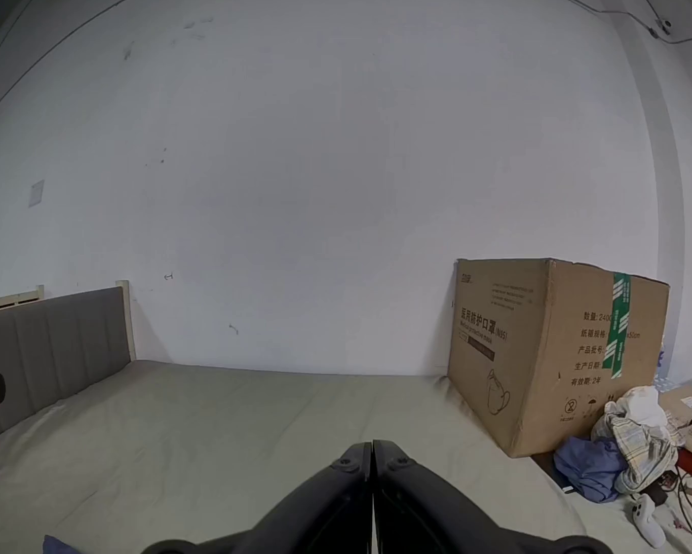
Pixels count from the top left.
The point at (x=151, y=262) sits 46.3 inches from the camera.
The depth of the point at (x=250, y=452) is 22.8 inches.
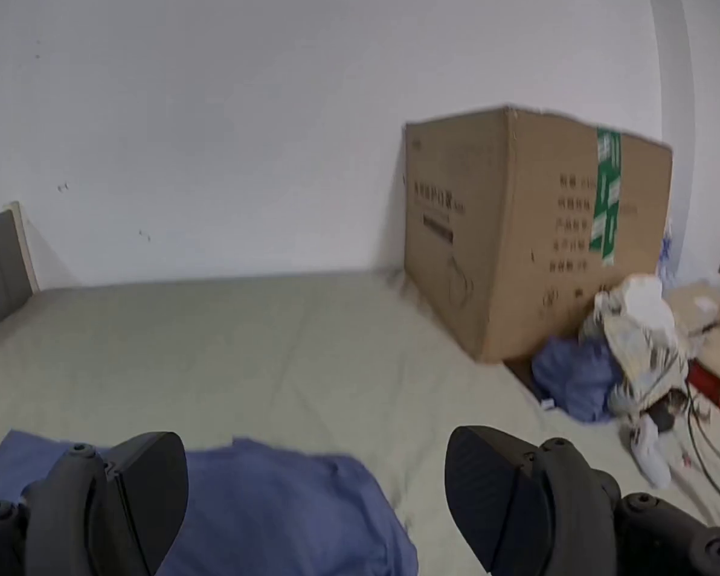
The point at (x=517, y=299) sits 25.3 inches from the camera.
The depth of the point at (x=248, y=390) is 23.3 inches.
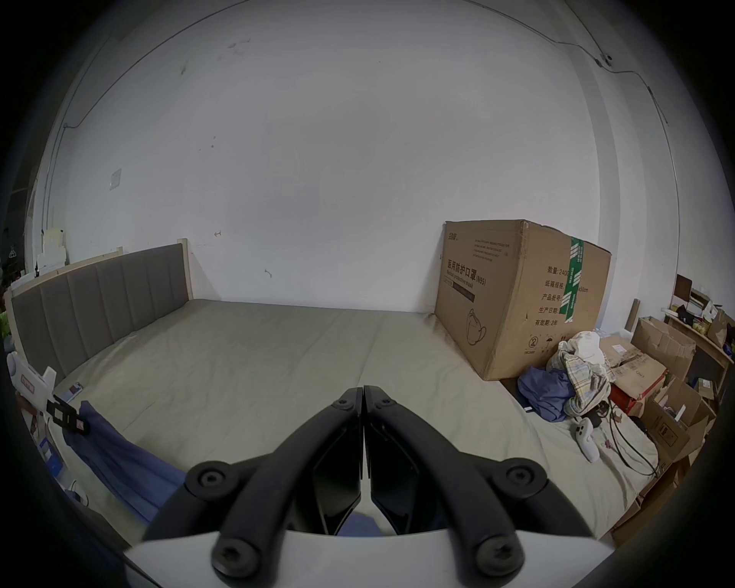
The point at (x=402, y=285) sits 45.1 inches from the camera.
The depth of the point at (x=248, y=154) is 35.9 inches.
